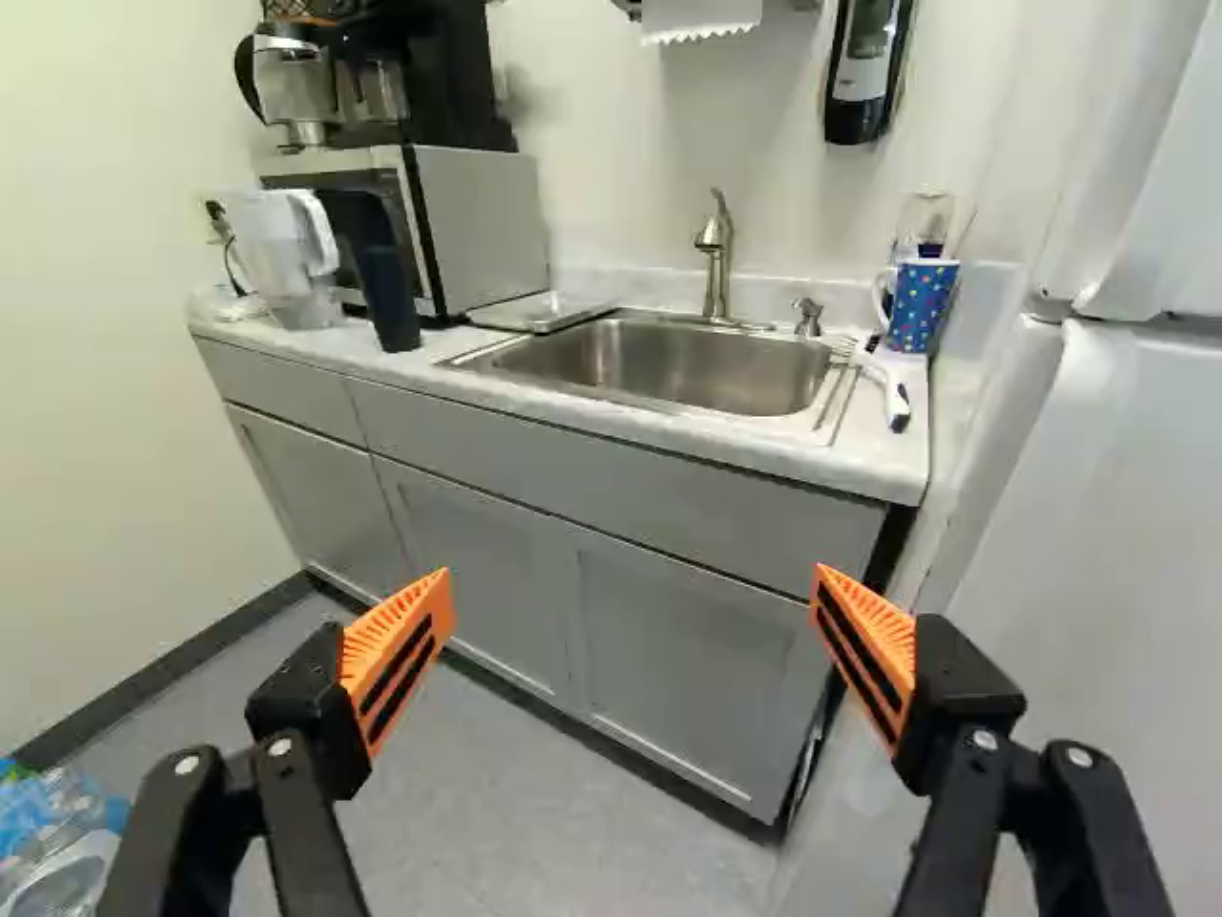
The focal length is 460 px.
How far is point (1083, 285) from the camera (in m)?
0.231
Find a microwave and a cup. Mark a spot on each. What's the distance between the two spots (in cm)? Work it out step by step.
Microwave: pixel (440, 230), depth: about 86.5 cm
Cup: pixel (919, 285), depth: about 71.6 cm
Difference in the image plane: about 83.7 cm
Depth difference = 86.5 - 71.6 = 14.9 cm
Straight-line distance = sqrt(difference in the image plane^2 + depth difference^2) = sqrt(83.7^2 + 14.9^2) = 85.0 cm
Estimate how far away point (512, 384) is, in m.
0.668
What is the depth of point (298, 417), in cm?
96.1
